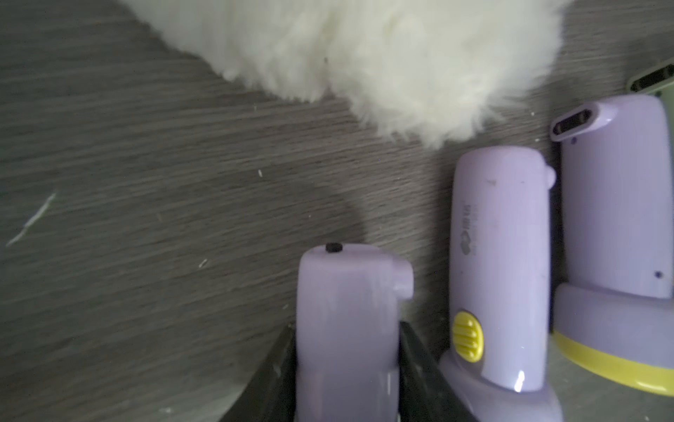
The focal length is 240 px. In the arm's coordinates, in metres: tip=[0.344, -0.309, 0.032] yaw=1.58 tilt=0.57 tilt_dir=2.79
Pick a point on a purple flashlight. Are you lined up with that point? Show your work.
Purple flashlight: at (346, 292)
Spot straight below the gripper: (343, 336)
Gap right in the picture ≈ -0.004 m
Gap up in the picture ≈ 0.023 m
Picture right, in the arm's axes = (cos(yaw), sin(yaw)) = (cos(1.58), sin(1.58)) = (-0.009, 1.000)
Picture up, in the arm's axes = (-sin(yaw), cos(yaw)) = (-1.000, -0.009)
Move = gap right × picture right + gap up × picture up = -0.004 × (-0.009, 1.000) + 0.023 × (-1.000, -0.009) = (-0.023, -0.004) m
Goal = tip + move = (0.344, -0.309) + (-0.023, -0.004) = (0.321, -0.313) m
Distance to move = √((-0.023)² + (-0.004)²) = 0.023 m
Lined up (within 0.02 m)? 0.023 ≥ 0.02, so no
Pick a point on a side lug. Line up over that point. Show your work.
Side lug: at (402, 282)
Spot straight below the gripper: (343, 336)
Gap right in the picture ≈ 0.015 m
Gap up in the picture ≈ 0.025 m
Picture right, in the arm's axes = (cos(yaw), sin(yaw)) = (cos(1.58), sin(1.58)) = (-0.009, 1.000)
Picture up, in the arm's axes = (-sin(yaw), cos(yaw)) = (-1.000, -0.009)
Move = gap right × picture right + gap up × picture up = 0.015 × (-0.009, 1.000) + 0.025 × (-1.000, -0.009) = (-0.025, 0.015) m
Goal = tip + move = (0.344, -0.309) + (-0.025, 0.015) = (0.319, -0.294) m
Distance to move = √((-0.025)² + 0.015²) = 0.029 m
Lined up before moving (within 0.02 m)? 0.029 ≥ 0.02, so no
